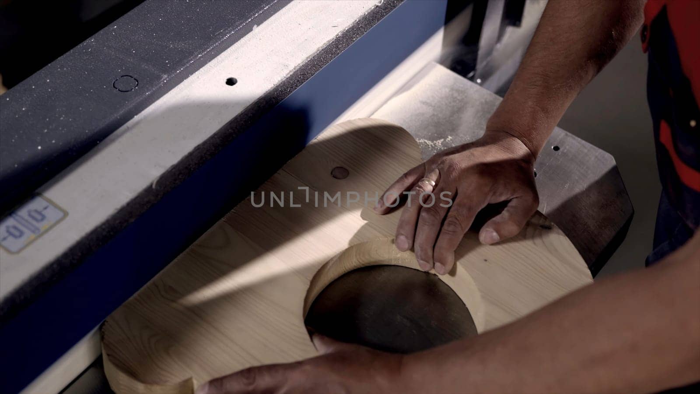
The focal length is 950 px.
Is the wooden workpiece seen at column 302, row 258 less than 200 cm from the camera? Yes
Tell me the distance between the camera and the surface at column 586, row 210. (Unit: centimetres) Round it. 111 cm
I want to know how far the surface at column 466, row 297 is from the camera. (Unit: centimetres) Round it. 98 cm
